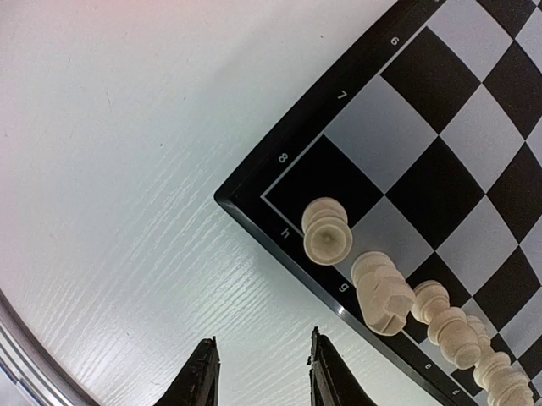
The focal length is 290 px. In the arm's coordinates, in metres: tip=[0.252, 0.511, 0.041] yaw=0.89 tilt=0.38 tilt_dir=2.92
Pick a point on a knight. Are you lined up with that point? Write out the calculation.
Knight: at (383, 292)
Where the gripper would land: (276, 305)
Error right in the image ≈ 0.036 m
Error up in the image ≈ 0.028 m
Image right, in the arm's axes = (cos(yaw), sin(yaw)) = (cos(0.89), sin(0.89)) = (0.629, 0.777)
Image up, in the arm's axes = (-sin(yaw), cos(yaw)) = (-0.777, 0.629)
Move = error right × image right + error up × image up = 0.036 × (0.629, 0.777) + 0.028 × (-0.777, 0.629) = (0.001, 0.046) m
New position = tip + move = (0.252, 0.511) + (0.001, 0.046) = (0.253, 0.557) m
Distance to move = √(0.001² + 0.046²) = 0.046 m
Lined up (within 0.02 m)? 0.046 ≥ 0.02, so no
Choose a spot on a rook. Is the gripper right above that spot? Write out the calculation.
Rook: at (328, 231)
Where the gripper would land: (276, 305)
Error right in the image ≈ 0.020 m
Error up in the image ≈ 0.046 m
Image right, in the arm's axes = (cos(yaw), sin(yaw)) = (cos(0.89), sin(0.89)) = (0.629, 0.777)
Image up, in the arm's axes = (-sin(yaw), cos(yaw)) = (-0.777, 0.629)
Move = error right × image right + error up × image up = 0.020 × (0.629, 0.777) + 0.046 × (-0.777, 0.629) = (-0.023, 0.044) m
New position = tip + move = (0.252, 0.511) + (-0.023, 0.044) = (0.229, 0.555) m
Distance to move = √((-0.023)² + 0.044²) = 0.050 m
Lined up (within 0.02 m)? 0.050 ≥ 0.02, so no
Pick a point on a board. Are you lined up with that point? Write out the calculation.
Board: at (440, 161)
Where the gripper would land: (276, 305)
Error right in the image ≈ 0.065 m
Error up in the image ≈ 0.066 m
Image right, in the arm's axes = (cos(yaw), sin(yaw)) = (cos(0.89), sin(0.89)) = (0.629, 0.777)
Image up, in the arm's axes = (-sin(yaw), cos(yaw)) = (-0.777, 0.629)
Move = error right × image right + error up × image up = 0.065 × (0.629, 0.777) + 0.066 × (-0.777, 0.629) = (-0.010, 0.092) m
New position = tip + move = (0.252, 0.511) + (-0.010, 0.092) = (0.242, 0.603) m
Distance to move = √((-0.010)² + 0.092²) = 0.093 m
Lined up (within 0.02 m)? 0.093 ≥ 0.02, so no
